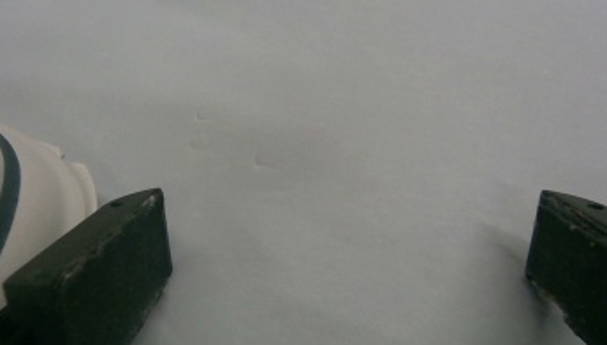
### Of the point at [308, 185] and the point at [166, 69], which sits deeper in the scene?
The point at [166, 69]

### Of the point at [213, 291] and the point at [291, 46], which sits deeper in the scene?
The point at [291, 46]

### Of the point at [95, 53] and the point at [94, 300], which sits deeper in the scene?
The point at [95, 53]

### What's the length of the vector from the point at [166, 69] to the point at [213, 291], in cm?
About 7.8 cm

### Quick one: depth of the point at [250, 16], in cm?
About 14.3 cm

### Distance of the point at [250, 16] relative to the point at [291, 46], in cm?
About 2.2 cm

